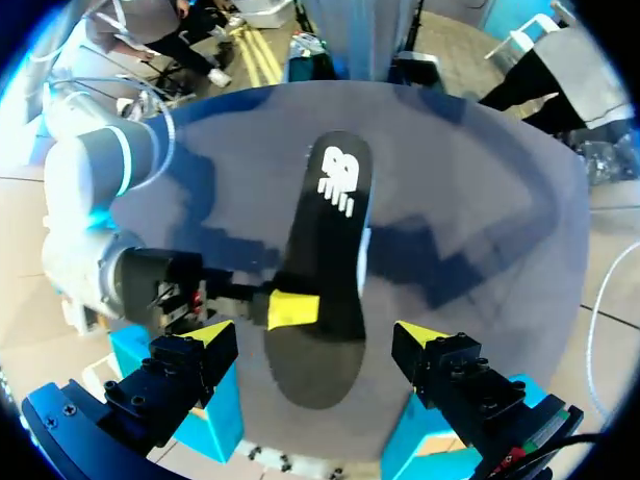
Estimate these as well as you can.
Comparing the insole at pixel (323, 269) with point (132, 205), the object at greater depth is point (132, 205).
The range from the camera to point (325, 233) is 17.2 cm.
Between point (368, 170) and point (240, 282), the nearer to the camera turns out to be point (368, 170).
